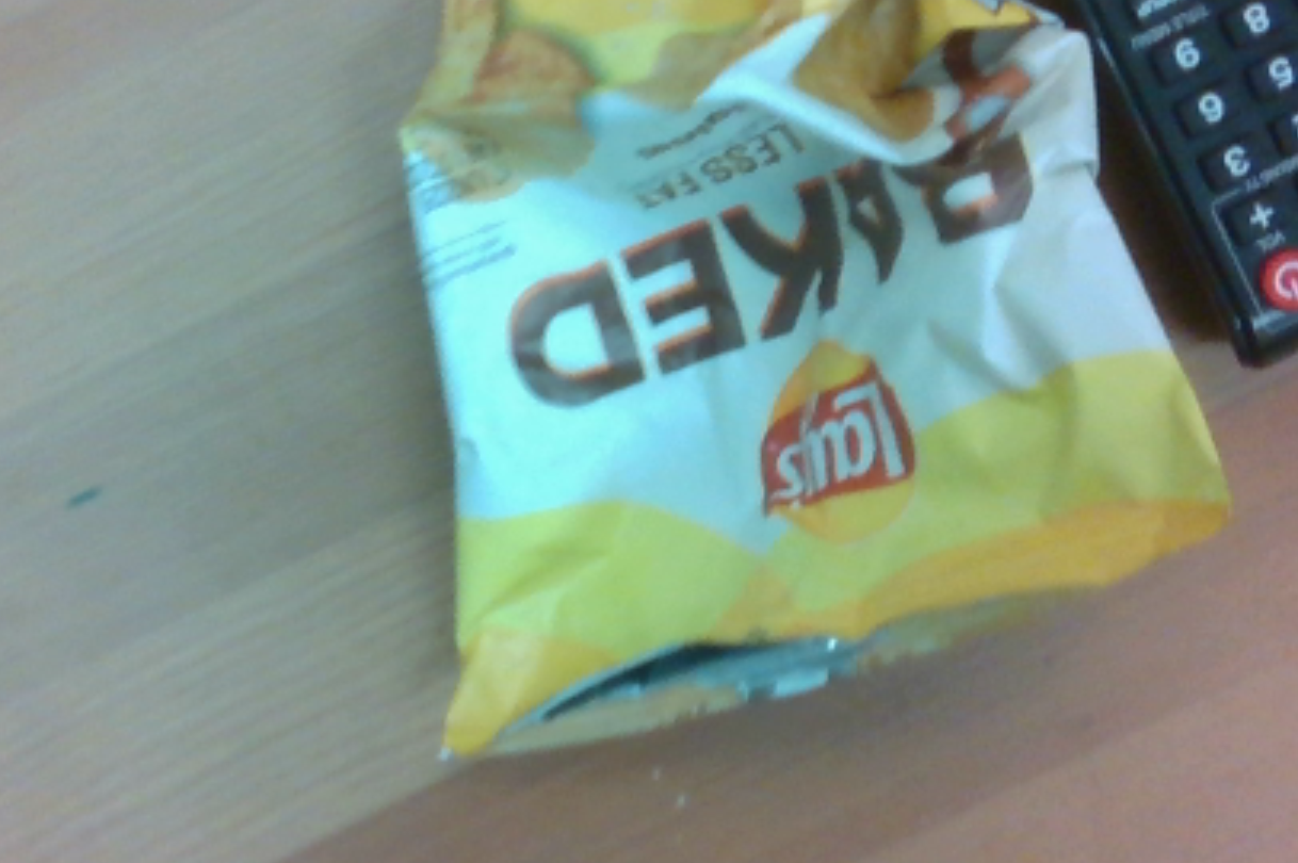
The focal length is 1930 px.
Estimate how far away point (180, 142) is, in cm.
31.5
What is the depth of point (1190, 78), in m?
0.29
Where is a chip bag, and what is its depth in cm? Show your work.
Location: (816, 385)
Edge pixels: (417, 227), (1093, 177)
Span in the image = √((1093 - 417)² + (227 - 177)²) = 678 px
Actual span ≈ 9.7 cm
Depth = focal length × actual span / span in the image = 1930 × 9.7 / 678 = 27.6 cm
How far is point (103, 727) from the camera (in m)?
0.31
